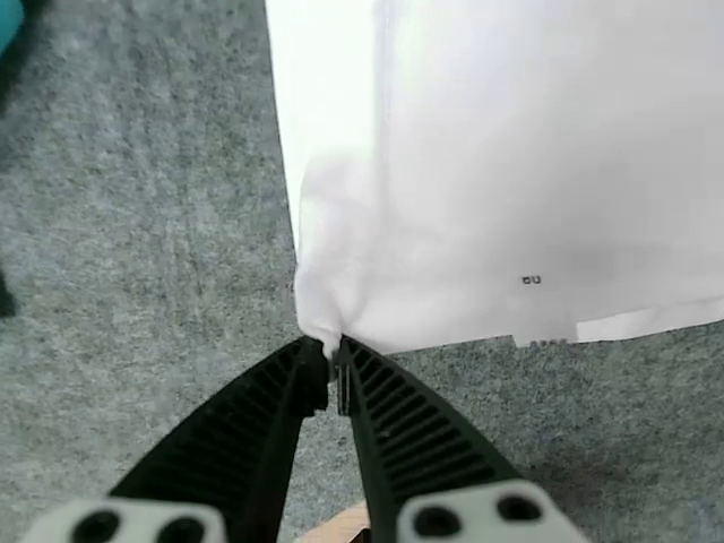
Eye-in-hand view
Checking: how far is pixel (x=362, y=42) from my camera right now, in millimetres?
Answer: 130 millimetres from the camera.
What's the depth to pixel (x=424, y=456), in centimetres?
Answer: The depth is 9 centimetres.
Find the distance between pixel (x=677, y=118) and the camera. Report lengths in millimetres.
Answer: The camera is 137 millimetres from pixel (x=677, y=118).
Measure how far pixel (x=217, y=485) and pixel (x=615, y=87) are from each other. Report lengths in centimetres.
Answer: They're about 13 centimetres apart.
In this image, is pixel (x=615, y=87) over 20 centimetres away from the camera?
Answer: no
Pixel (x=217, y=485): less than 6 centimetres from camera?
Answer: no
